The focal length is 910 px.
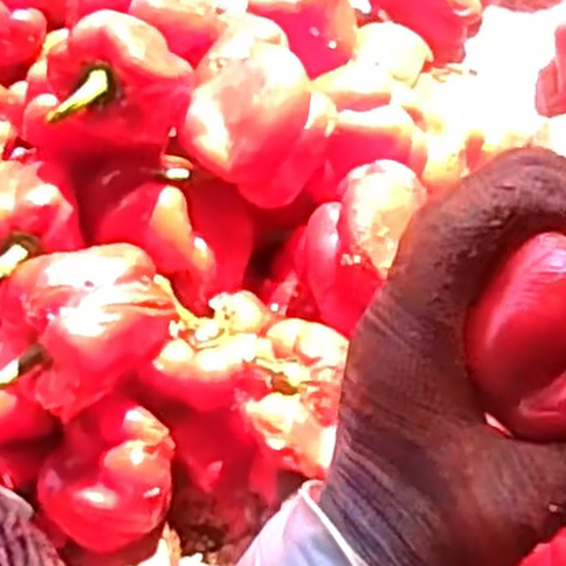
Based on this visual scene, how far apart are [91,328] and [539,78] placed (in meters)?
0.493

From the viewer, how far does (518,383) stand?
0.871 feet

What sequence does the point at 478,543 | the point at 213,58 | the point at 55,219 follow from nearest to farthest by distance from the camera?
the point at 478,543 → the point at 55,219 → the point at 213,58

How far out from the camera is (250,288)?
0.678 meters

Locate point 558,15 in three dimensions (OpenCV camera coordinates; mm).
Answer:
(267, -259, 861)

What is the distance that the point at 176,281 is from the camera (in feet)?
2.128

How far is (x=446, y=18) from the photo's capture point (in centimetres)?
83.1

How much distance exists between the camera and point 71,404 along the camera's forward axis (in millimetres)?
579

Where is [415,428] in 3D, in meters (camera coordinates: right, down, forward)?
(0.039, 0.043, 0.267)

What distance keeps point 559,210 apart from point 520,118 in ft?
1.916

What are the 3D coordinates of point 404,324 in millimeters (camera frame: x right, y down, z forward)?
(36, 12, 267)

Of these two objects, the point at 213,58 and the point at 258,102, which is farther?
the point at 213,58

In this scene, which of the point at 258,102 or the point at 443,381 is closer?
the point at 443,381

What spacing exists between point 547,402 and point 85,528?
44.2 cm

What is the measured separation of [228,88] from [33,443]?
11.53 inches

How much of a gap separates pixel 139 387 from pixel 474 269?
410mm

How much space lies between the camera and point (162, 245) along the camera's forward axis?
62.6cm

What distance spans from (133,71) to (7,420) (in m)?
0.257

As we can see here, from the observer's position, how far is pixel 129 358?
59.6 cm

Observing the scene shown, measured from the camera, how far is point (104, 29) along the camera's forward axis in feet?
1.815

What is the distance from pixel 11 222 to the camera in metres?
0.608

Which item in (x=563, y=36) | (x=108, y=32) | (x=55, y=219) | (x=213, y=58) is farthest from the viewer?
(x=563, y=36)

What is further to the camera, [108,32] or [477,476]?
[108,32]
